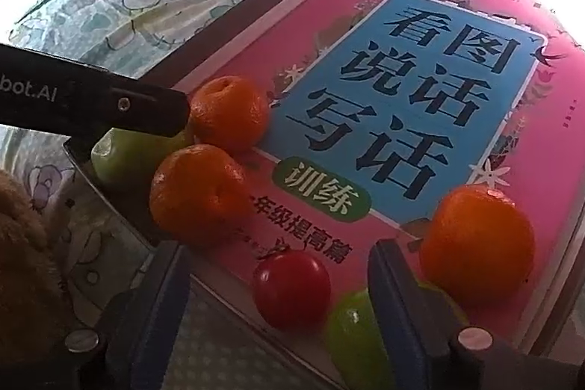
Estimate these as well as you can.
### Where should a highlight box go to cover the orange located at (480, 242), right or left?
right

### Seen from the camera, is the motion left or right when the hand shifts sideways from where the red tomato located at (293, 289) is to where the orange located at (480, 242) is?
right

